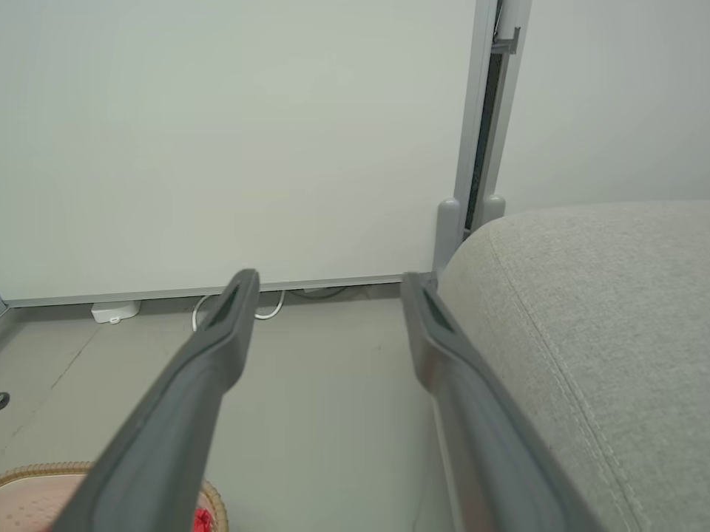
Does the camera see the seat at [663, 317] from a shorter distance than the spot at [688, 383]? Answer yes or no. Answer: No.
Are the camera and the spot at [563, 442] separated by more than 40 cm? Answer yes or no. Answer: No.
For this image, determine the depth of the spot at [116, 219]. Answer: Approximately 62.9 cm.
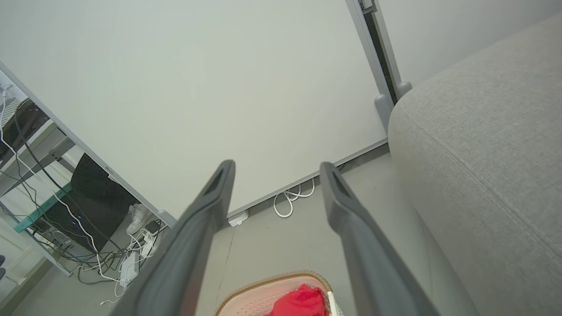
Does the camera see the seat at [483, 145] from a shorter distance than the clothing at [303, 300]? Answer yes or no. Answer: Yes.
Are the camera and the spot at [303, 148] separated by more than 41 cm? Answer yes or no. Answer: Yes.
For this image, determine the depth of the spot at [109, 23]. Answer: Approximately 56.3 cm.
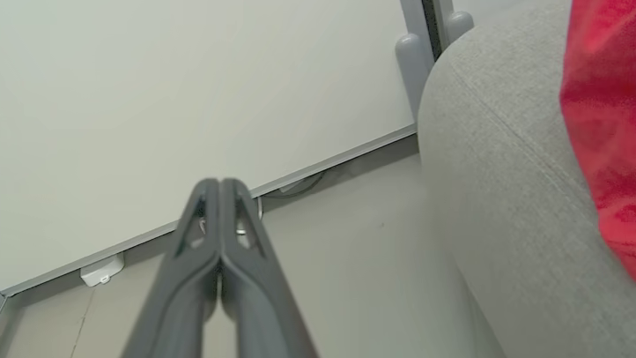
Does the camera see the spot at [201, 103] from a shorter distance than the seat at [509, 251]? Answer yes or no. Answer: No.
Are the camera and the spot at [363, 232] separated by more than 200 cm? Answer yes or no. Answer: No.
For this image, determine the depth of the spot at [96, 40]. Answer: Approximately 58.8 cm.
